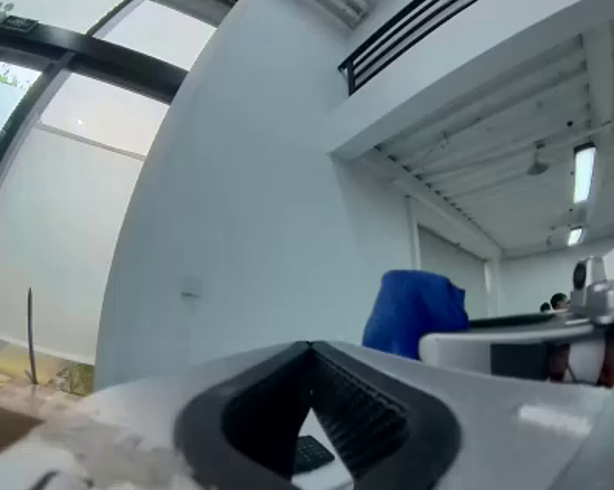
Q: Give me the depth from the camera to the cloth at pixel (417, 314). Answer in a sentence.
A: The depth of the cloth at pixel (417, 314) is 13.8 centimeters.
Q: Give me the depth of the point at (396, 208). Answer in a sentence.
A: The depth of the point at (396, 208) is 216.4 centimeters.
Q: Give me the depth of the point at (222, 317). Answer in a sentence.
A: The depth of the point at (222, 317) is 108.4 centimeters.
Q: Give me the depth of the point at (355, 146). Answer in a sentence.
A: The depth of the point at (355, 146) is 164.3 centimeters.
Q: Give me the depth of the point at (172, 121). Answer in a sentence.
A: The depth of the point at (172, 121) is 106.0 centimeters.
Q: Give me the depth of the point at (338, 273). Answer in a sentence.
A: The depth of the point at (338, 273) is 156.9 centimeters.
